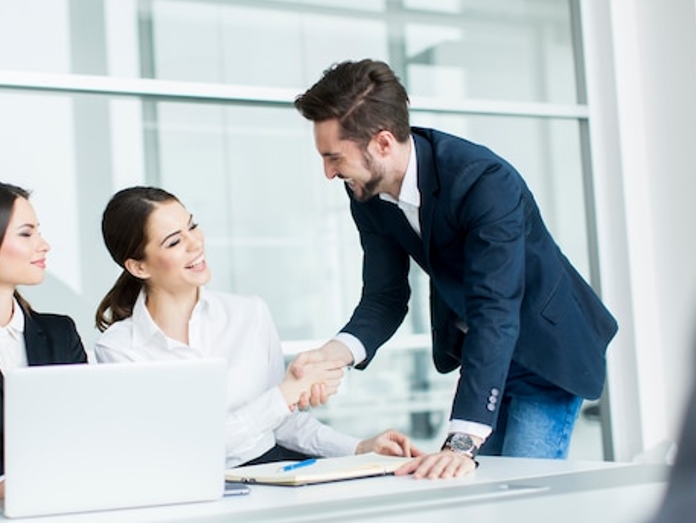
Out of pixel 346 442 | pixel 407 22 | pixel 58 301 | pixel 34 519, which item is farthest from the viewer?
pixel 407 22

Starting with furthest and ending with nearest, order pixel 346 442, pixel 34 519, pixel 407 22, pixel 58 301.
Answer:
pixel 407 22 > pixel 58 301 > pixel 346 442 > pixel 34 519

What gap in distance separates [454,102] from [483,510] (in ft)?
11.1

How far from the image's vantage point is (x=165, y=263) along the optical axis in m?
3.05

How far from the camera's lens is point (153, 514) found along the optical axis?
1.81 m

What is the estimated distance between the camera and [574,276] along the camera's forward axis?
3.20 meters

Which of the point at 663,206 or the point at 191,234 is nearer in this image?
the point at 191,234

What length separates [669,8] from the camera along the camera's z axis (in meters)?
5.28

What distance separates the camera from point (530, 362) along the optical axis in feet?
9.80

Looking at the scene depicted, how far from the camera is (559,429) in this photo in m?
3.04

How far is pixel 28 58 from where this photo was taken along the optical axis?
3979 mm

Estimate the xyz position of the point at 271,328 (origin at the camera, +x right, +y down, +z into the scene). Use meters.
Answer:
(-0.21, 0.19, 3.14)

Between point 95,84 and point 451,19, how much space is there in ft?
5.81

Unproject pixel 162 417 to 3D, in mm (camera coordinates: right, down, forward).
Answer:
(-306, 256, 1827)

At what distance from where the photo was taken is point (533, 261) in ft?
9.89

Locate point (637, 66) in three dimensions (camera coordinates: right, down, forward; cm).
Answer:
(138, -93, 540)

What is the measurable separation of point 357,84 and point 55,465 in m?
1.49

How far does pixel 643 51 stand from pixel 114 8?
2587mm

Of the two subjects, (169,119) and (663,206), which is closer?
(169,119)

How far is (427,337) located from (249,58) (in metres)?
1.37

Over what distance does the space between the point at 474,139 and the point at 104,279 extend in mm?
1871

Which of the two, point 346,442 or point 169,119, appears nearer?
point 346,442

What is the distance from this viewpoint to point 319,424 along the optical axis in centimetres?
294
